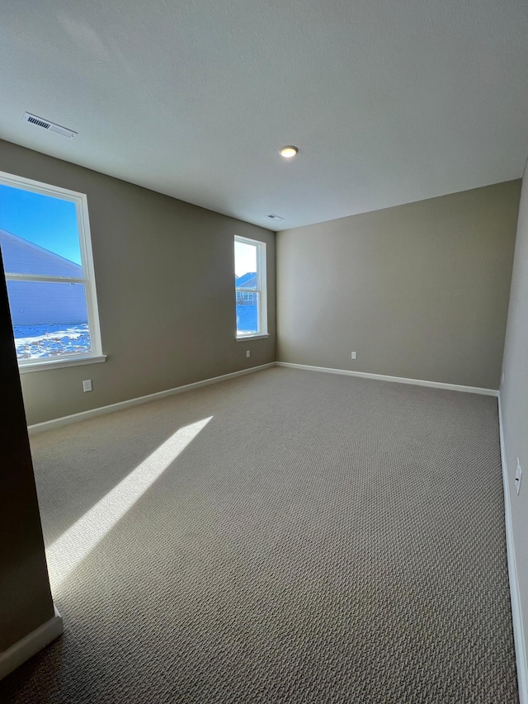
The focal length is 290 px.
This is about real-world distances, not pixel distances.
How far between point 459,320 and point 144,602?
435 centimetres

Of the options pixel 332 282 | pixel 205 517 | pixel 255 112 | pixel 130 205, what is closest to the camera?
pixel 205 517

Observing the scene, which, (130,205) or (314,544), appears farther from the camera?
(130,205)

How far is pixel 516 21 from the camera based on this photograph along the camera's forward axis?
1.43m

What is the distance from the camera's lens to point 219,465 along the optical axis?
2205 mm

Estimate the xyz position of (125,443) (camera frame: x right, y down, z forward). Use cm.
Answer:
(-123, 82, 259)

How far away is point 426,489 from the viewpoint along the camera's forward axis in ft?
6.17

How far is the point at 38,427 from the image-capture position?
283cm

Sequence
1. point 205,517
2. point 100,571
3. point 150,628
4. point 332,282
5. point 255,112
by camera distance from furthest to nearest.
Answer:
point 332,282, point 255,112, point 205,517, point 100,571, point 150,628

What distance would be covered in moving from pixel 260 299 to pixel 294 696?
4.98 m

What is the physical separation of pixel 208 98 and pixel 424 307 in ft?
11.7

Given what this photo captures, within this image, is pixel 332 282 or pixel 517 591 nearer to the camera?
pixel 517 591

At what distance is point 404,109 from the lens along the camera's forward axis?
6.75ft

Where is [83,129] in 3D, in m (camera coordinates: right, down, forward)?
(-1.41, -1.74, 2.28)

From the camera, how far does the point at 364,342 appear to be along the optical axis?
4723mm

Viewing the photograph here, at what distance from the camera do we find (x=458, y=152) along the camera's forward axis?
2639 millimetres

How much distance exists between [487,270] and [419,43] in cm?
292

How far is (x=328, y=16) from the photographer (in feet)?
4.64

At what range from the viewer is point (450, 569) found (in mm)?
1322

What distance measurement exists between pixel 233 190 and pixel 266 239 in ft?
6.02

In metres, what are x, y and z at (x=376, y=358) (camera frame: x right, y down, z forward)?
(1.79, 0.11, 4.64)

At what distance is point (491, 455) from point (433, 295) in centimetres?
244
